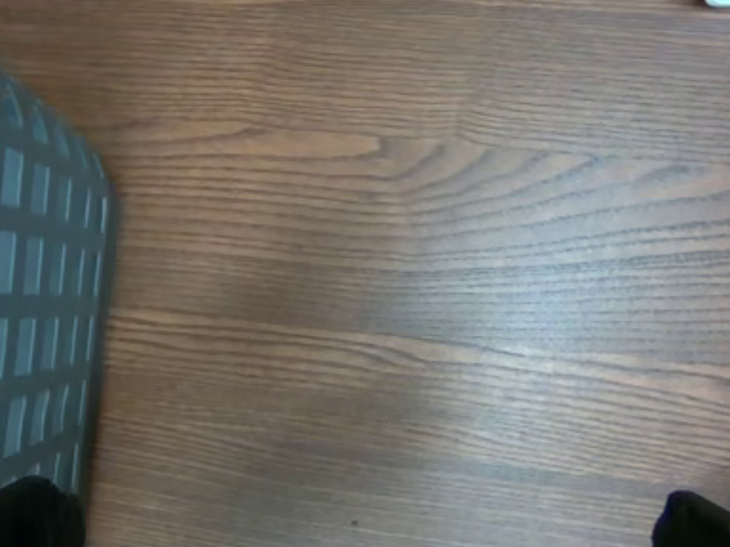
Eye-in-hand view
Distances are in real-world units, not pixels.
[INFO] pixel (x=371, y=424) → pixel (x=495, y=521) length: 9.5 centimetres.
[INFO] pixel (x=499, y=226) depth from viewpoint: 38.0 centimetres.
[INFO] pixel (x=461, y=158) / pixel (x=597, y=401) distance: 16.9 centimetres.
